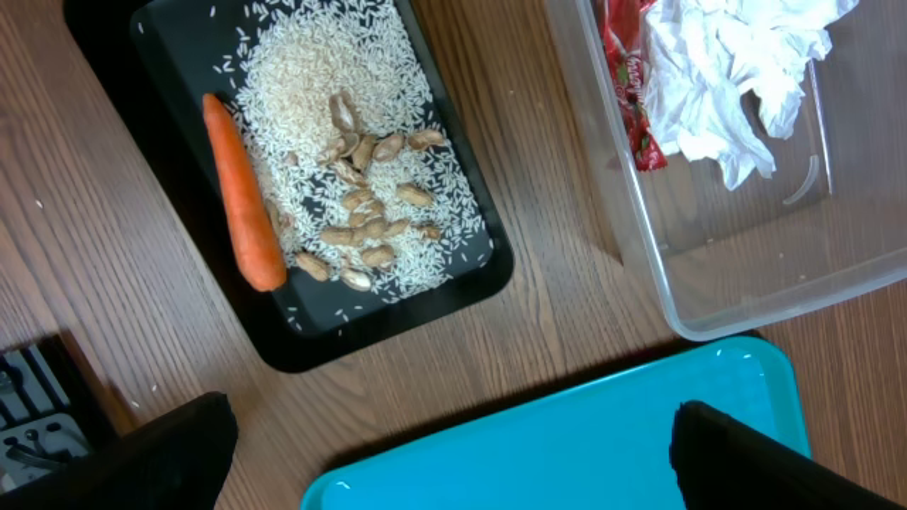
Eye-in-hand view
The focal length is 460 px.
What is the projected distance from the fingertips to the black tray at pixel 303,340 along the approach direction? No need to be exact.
22 cm
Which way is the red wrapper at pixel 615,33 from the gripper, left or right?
Right
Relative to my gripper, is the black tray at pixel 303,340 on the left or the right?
Left
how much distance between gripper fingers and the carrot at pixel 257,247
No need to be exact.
25 cm
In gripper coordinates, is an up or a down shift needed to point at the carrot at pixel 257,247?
Down
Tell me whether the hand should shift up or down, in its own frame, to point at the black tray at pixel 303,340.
Down
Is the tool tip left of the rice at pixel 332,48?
No
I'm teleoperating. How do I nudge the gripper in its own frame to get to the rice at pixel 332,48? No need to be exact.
8 cm to the left; 6 cm up; 25 cm forward
